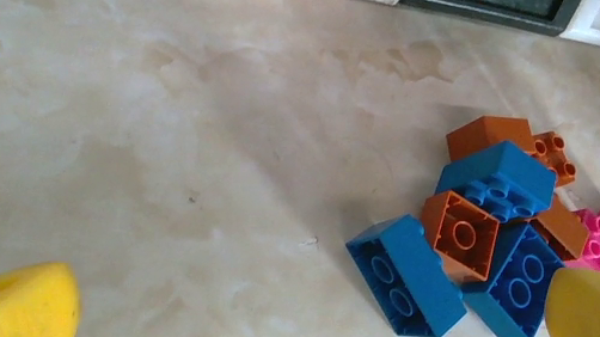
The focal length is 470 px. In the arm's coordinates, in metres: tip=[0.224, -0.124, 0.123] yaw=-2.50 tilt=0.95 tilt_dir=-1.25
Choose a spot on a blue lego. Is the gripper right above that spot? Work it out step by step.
Blue lego: pixel (421, 305)
Where the gripper would land: (197, 310)
Error right in the picture ≈ 0.083 m
Error up in the picture ≈ 0.003 m
Picture right, in the arm's axes = (cos(yaw), sin(yaw)) = (cos(-2.50), sin(-2.50)) = (-0.801, -0.598)
Picture up, in the arm's axes = (-sin(yaw), cos(yaw)) = (0.598, -0.801)
Move = error right × picture right + error up × picture up = 0.083 × (-0.801, -0.598) + 0.003 × (0.598, -0.801) = (-0.065, -0.052) m
New position = tip + move = (0.224, -0.124) + (-0.065, -0.052) = (0.159, -0.176) m
Length of the move = √((-0.065)² + (-0.052)²) = 0.083 m
Lined up (within 0.02 m)? 0.083 ≥ 0.02, so no
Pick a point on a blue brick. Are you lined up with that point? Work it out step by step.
Blue brick: pixel (501, 179)
Where the gripper would land: (197, 310)
Error right in the picture ≈ 0.122 m
Error up in the picture ≈ 0.056 m
Picture right, in the arm's axes = (cos(yaw), sin(yaw)) = (cos(-2.50), sin(-2.50)) = (-0.801, -0.598)
Picture up, in the arm's axes = (-sin(yaw), cos(yaw)) = (0.598, -0.801)
Move = error right × picture right + error up × picture up = 0.122 × (-0.801, -0.598) + 0.056 × (0.598, -0.801) = (-0.064, -0.118) m
New position = tip + move = (0.224, -0.124) + (-0.064, -0.118) = (0.160, -0.242) m
Length of the move = √((-0.064)² + (-0.118)²) = 0.134 m
Lined up (within 0.02 m)? 0.134 ≥ 0.02, so no
